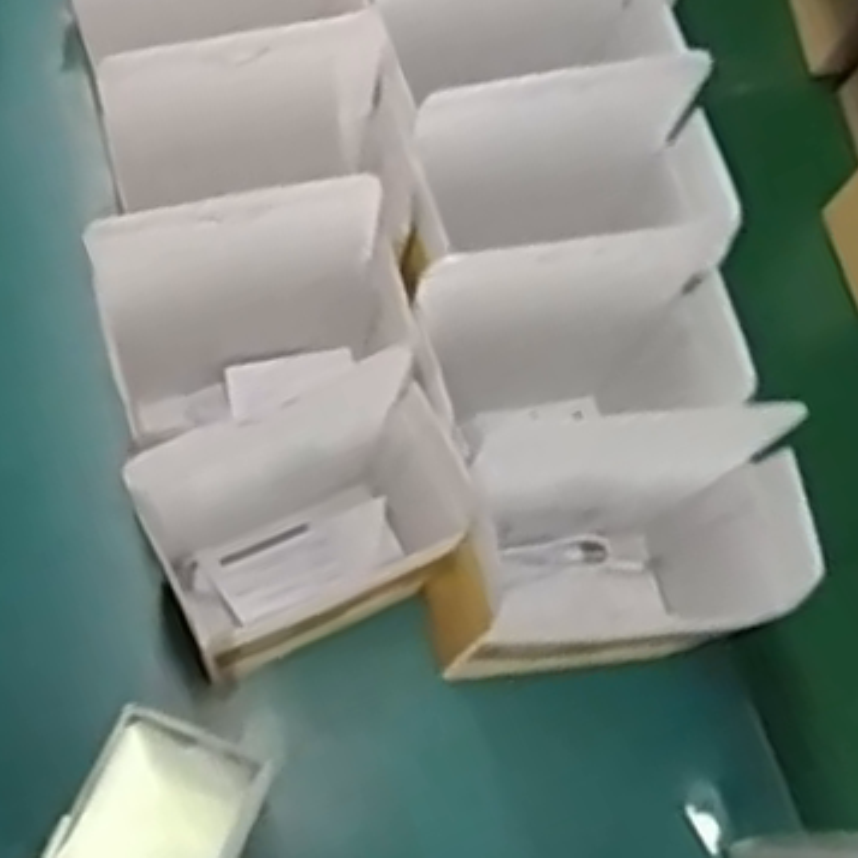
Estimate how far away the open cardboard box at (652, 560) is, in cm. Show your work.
Opposite edges: (427, 588), (821, 542)
Real size ≈ 17.5 cm
Apparent size = √((821 - 427)² + (588 - 542)²) = 397 px
Focal length ≈ 1420 px
Depth = focal length × real size / apparent size = 1420 × 17.5 / 397 = 62.6 cm
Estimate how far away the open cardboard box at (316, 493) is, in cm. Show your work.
Opposite edges: (166, 580), (455, 448)
Real size ≈ 14.3 cm
Apparent size = √((455 - 166)² + (580 - 448)²) = 318 px
Depth = focal length × real size / apparent size = 1420 × 14.3 / 318 = 63.9 cm
